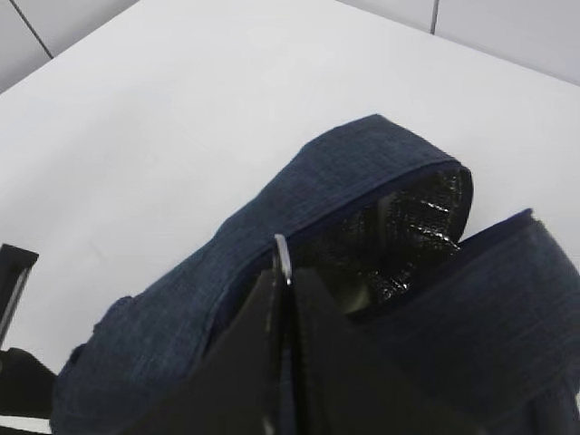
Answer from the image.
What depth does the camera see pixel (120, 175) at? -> ~47.9 centimetres
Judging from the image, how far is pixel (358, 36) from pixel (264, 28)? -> ~12.7 centimetres
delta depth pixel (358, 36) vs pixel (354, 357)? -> ~47.1 centimetres
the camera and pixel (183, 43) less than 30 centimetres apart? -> nope
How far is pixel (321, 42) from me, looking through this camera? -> ~55.3 centimetres
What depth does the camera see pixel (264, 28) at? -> ~58.7 centimetres
